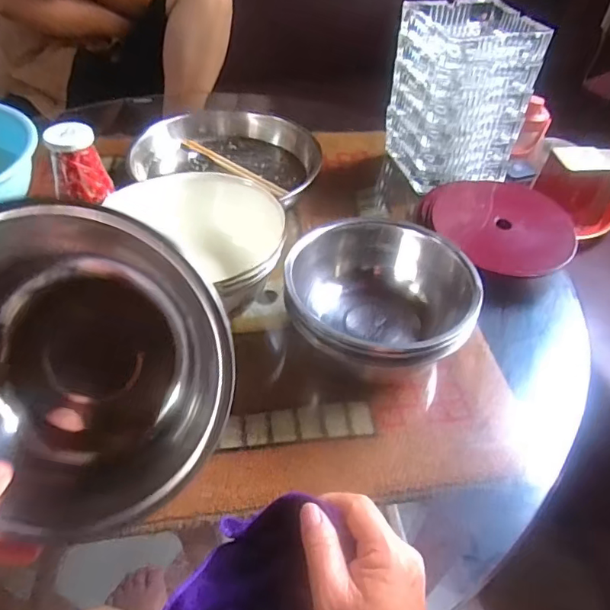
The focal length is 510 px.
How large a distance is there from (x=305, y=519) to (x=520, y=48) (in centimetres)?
62.0

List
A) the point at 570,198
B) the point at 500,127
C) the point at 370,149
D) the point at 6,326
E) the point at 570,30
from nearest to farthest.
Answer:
the point at 6,326, the point at 500,127, the point at 370,149, the point at 570,198, the point at 570,30

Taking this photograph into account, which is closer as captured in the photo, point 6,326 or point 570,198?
point 6,326

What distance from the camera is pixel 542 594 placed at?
91.6 centimetres

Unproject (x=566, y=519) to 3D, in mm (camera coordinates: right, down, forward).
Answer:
(475, 390, 903)

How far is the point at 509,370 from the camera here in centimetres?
55.9

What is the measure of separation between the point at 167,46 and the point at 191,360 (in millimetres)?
933

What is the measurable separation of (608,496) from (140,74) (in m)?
1.270

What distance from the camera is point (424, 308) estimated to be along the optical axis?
538 millimetres

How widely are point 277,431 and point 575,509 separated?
68.9cm

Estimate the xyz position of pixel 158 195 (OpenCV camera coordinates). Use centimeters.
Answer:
(-17.2, -12.9, 60.5)

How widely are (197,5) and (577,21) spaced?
4.009ft

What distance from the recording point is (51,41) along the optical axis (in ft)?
3.564

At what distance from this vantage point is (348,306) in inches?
22.26

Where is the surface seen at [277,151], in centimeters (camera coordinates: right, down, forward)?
(-4.5, -25.3, 84.8)

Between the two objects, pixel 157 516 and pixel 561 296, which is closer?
pixel 157 516

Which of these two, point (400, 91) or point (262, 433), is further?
point (400, 91)

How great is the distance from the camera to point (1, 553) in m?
0.316

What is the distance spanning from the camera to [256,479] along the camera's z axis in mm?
460

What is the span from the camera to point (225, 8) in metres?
1.077

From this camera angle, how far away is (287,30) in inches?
54.01

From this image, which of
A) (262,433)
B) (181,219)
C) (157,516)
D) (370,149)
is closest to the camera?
(157,516)

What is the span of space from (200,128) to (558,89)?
141.7 centimetres
